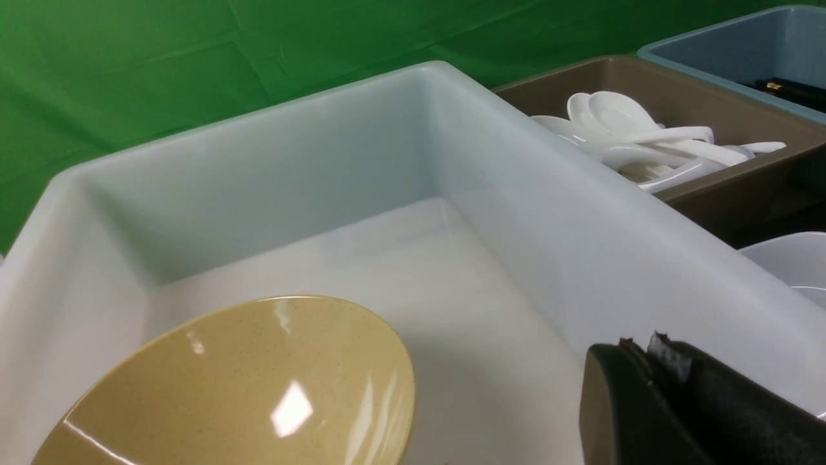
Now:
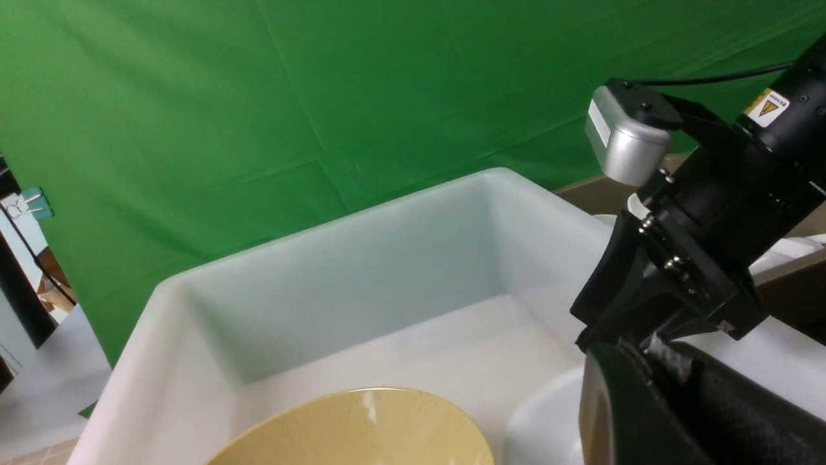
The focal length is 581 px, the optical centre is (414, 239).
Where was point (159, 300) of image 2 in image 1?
[54, 195]
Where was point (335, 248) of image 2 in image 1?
[256, 143]
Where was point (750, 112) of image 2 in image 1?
moved
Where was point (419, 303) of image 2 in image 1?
[347, 204]
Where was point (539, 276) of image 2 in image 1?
[472, 180]
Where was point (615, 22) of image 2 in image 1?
out of view
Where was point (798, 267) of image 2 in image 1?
[728, 176]
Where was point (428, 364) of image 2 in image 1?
[355, 268]
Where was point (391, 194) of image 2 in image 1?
[319, 85]
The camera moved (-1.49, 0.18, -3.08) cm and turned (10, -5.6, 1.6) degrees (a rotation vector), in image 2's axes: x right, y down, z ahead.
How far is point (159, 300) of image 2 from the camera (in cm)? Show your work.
Same point in image 1: (54, 195)
Lens distortion: small
With the camera's turn undone = (54, 195) rotated by (-10, 5.6, -1.6) degrees = (128, 305)
Disparity in x = 128 − 159 = -31 px
Pixels from centre = 128 − 414 = -286 px
Depth = (focal length × move right − pixels from centre × move ahead) / disparity = (581 × (-1.49) − (-286) × (-3.08)) / (-31) = (-865.69 − 880.88) / (-31) = -1746.57 / (-31) = 56.3 cm
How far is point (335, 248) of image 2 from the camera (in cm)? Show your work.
Same point in image 1: (256, 143)
Lens distortion: small
With the camera's turn undone = (256, 143) rotated by (-10, 5.6, -1.6) degrees = (316, 250)
Disparity in x = 316 − 335 = -19 px
Pixels from centre = 316 − 414 = -98 px
Depth = (focal length × move right − pixels from centre × move ahead) / disparity = (581 × (-1.49) − (-98) × (-3.08)) / (-19) = (-865.69 − 301.84) / (-19) = -1167.53 / (-19) = 61.4 cm
